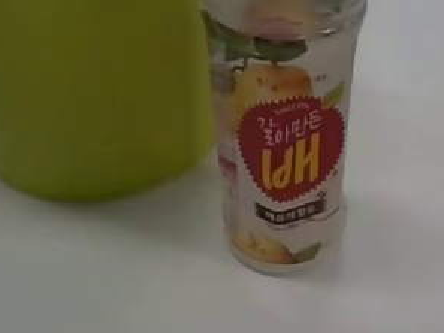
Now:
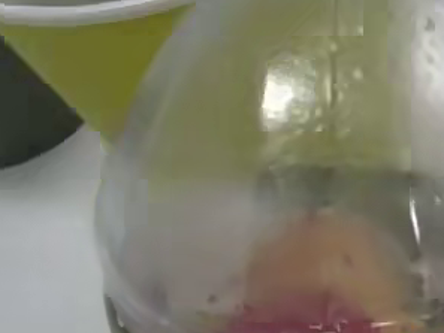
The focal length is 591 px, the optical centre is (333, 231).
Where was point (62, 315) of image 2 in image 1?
out of view
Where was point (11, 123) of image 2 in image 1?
out of view
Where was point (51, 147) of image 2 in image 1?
out of view
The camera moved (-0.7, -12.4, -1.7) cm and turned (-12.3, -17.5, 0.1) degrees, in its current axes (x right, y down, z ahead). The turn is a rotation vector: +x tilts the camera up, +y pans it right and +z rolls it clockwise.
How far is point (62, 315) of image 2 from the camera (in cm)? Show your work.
Same point in image 1: out of view, so can't triangulate
Estimated depth ≈ 39.7 cm
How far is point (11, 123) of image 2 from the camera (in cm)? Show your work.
Same point in image 1: out of view, so can't triangulate
Estimated depth ≈ 44.5 cm
